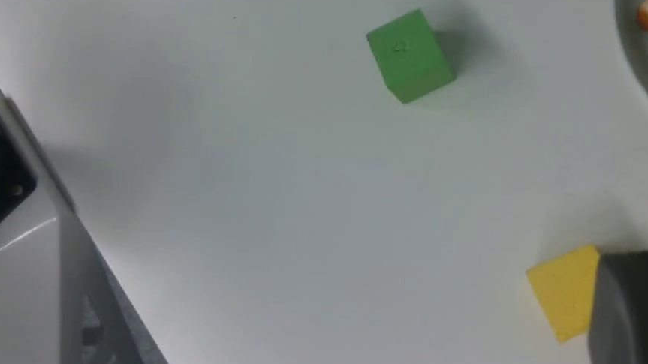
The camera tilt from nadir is 23°.
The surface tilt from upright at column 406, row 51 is 88°.
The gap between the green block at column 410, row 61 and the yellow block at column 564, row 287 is 11.4 cm.
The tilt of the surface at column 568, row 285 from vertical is 84°.
